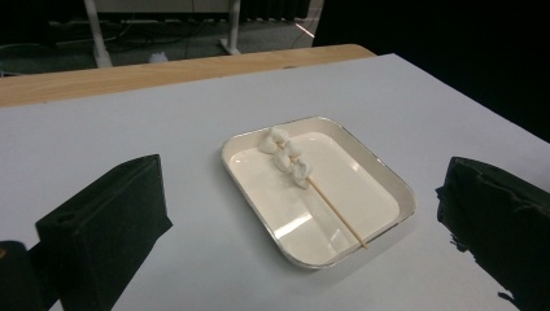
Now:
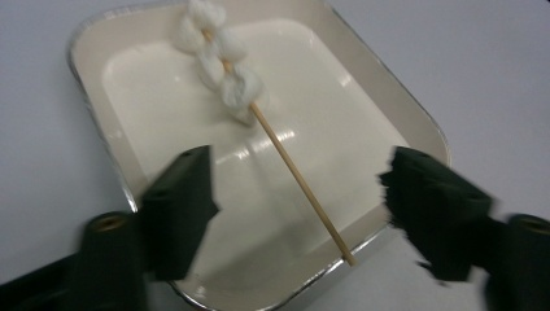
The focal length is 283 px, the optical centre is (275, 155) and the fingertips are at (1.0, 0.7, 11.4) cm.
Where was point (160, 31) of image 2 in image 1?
[253, 143]
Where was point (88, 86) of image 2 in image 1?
[231, 169]
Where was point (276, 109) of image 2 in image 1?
[319, 179]
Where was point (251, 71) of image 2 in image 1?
[306, 161]
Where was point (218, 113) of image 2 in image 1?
[288, 183]
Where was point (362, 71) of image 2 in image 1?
[362, 159]
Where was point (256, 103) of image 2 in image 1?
[309, 176]
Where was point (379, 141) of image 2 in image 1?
[377, 196]
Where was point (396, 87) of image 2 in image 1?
[382, 166]
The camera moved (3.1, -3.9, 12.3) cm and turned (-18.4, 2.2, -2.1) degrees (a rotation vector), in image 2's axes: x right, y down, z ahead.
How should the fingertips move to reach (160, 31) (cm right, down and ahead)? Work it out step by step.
In image 1: (253, 143)
Lens distortion: small
Without the rotation = (253, 143) rotated by (18.4, -2.2, 2.1) degrees = (242, 46)
Shift in x = 242 − 160 = 82 px
Pixels from centre = 242 − 275 = -33 px
Depth = (focal length × move right − pixels from centre × move ahead) / shift = (283 × 3.1 − (-33) × 12.3) / 82 = (877.3 − (-405.9)) / 82 = 1283.2 / 82 = 15.6 cm
Right of the camera = (x − centre x) × depth / focal length = (160 − 275) × 15.6 / 283 = -6.3 cm
Down from the camera = (y − centre y) × depth / focal length = (31 − 155) × 15.6 / 283 = -6.8 cm
Offset = (right, down, depth) − fingertips = (-6.3, -6.8, 15.6) − (1.0, 0.7, 11.4) = (-7.3, -7.5, 4.2) cm
Would closing now pinch that exact spot? no
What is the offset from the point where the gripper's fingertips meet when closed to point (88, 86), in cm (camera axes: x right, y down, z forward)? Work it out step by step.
In image 1: (231, 169)
Lens distortion: small
Without the rotation = (231, 169) rotated by (18.4, -2.2, 2.1) degrees = (219, 74)
Shift in x = 219 − 88 = 131 px
Pixels from centre = 219 − 275 = -56 px
Depth = (focal length × move right − pixels from centre × move ahead) / shift = (283 × 3.1 − (-56) × 12.3) / 131 = (877.3 − (-688.8)) / 131 = 1566.1 / 131 = 12.0 cm
Right of the camera = (x − centre x) × depth / focal length = (88 − 275) × 12.0 / 283 = -7.9 cm
Down from the camera = (y − centre y) × depth / focal length = (86 − 155) × 12.0 / 283 = -2.9 cm
Offset = (right, down, depth) − fingertips = (-7.9, -2.9, 12.0) − (1.0, 0.7, 11.4) = (-8.9, -3.6, 0.6) cm
Would closing now pinch that exact spot? no
